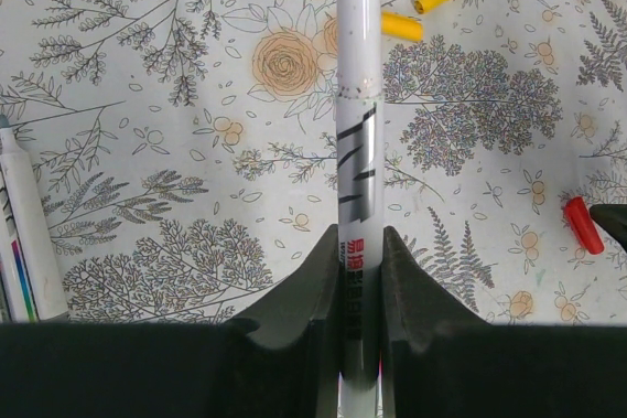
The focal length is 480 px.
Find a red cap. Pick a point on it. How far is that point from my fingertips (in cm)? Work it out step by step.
Where the fingertips would meet: pixel (361, 235), depth ≈ 14.9 cm
Red cap: pixel (573, 212), depth ≈ 32.5 cm
Forward = object depth - fingertip depth = 32.5 - 14.9 = 17.6 cm
Right of the fingertips ≈ 14.2 cm
Down from the fingertips ≈ 0.8 cm
Distance = √(forward² + right² + down²) = √(17.6² + 14.2² + 0.8²) = 22.6 cm
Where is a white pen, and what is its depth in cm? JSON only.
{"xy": [45, 276], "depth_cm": 24.1}
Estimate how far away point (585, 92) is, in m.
0.338
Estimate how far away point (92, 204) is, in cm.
25.4
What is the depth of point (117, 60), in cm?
25.8
